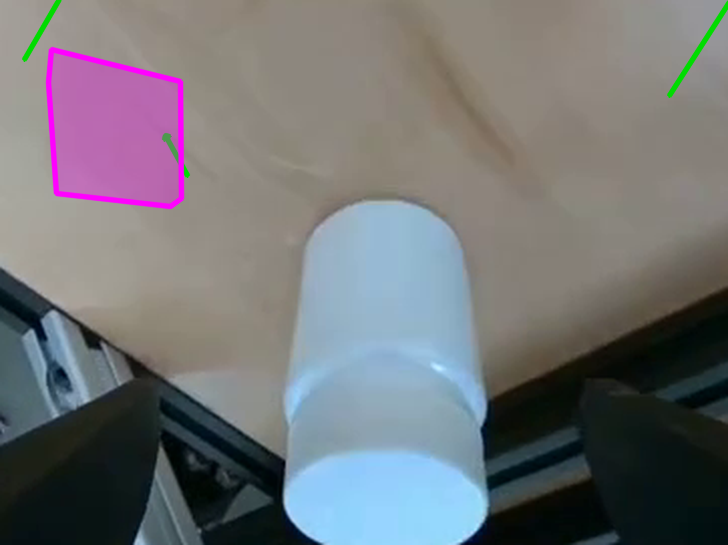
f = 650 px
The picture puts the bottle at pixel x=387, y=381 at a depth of 0.125 meters.
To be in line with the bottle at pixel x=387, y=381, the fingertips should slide 0.005 meters right.
